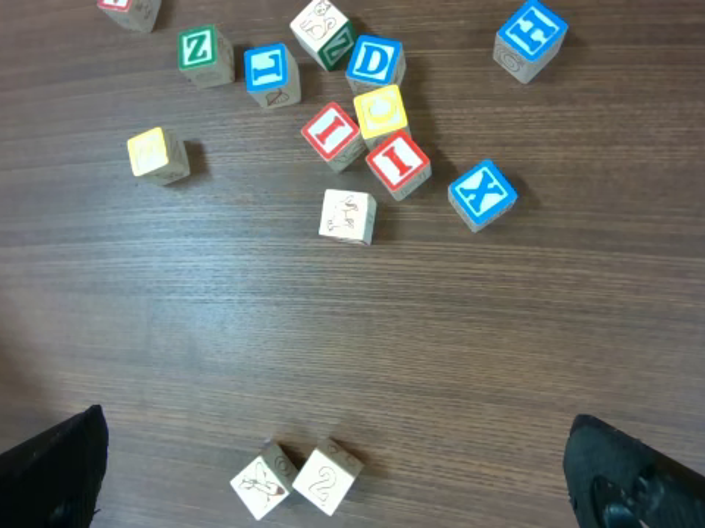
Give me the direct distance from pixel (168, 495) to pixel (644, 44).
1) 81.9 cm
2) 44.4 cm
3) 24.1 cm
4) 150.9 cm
2
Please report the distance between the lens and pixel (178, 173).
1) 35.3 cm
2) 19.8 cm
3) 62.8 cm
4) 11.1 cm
1
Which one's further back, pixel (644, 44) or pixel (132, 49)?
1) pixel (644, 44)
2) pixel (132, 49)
2
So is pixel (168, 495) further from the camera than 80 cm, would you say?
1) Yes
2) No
2
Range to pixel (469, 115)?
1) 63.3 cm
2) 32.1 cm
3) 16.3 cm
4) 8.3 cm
2
